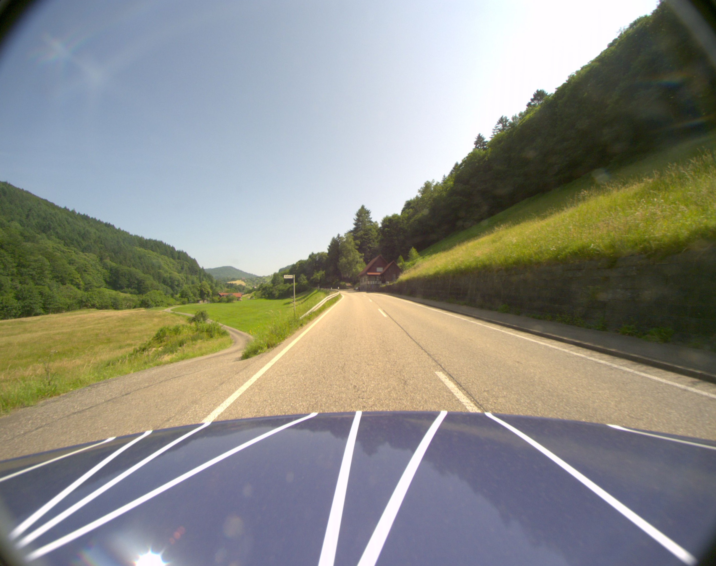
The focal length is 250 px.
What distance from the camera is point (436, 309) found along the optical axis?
15.5 metres

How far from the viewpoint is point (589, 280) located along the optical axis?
753 cm

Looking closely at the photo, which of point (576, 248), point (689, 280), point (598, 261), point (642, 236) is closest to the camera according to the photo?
point (689, 280)

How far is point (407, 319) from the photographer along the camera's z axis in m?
11.8

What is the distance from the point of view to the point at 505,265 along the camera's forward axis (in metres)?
11.9

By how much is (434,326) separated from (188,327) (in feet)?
132

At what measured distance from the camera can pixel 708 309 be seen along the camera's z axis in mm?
4891

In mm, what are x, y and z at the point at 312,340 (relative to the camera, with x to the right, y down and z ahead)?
(-1482, 1698, 7892)

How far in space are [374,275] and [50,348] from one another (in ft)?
189

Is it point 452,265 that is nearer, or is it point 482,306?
point 482,306

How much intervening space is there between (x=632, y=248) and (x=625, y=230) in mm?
643

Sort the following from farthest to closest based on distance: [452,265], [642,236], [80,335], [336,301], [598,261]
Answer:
[80,335]
[336,301]
[452,265]
[598,261]
[642,236]

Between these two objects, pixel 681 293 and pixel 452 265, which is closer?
pixel 681 293

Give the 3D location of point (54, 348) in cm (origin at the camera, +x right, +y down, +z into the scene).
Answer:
(-4680, 950, 3852)

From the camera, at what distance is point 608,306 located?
6840 mm

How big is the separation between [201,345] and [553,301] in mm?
30826

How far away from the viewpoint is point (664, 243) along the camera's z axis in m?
5.77

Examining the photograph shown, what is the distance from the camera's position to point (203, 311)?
66654mm

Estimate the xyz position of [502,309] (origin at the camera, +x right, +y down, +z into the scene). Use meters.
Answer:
(6.44, 1.09, 11.36)

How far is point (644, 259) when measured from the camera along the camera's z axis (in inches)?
242

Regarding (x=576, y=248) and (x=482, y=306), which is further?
(x=482, y=306)

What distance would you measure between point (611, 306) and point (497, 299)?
550 cm

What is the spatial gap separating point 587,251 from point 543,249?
228cm
